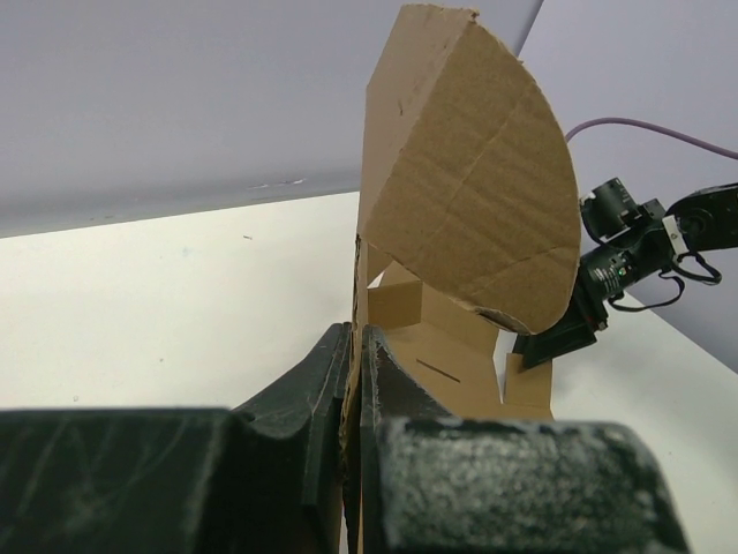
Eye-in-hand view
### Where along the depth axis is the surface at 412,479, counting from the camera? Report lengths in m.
0.031 metres

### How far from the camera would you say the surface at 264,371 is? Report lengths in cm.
45.9 centimetres

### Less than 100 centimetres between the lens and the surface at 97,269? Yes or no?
Yes

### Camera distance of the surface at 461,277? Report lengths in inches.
4.2 inches

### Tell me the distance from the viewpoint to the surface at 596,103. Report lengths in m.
0.803 metres

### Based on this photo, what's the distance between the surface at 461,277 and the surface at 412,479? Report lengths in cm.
8.0 centimetres

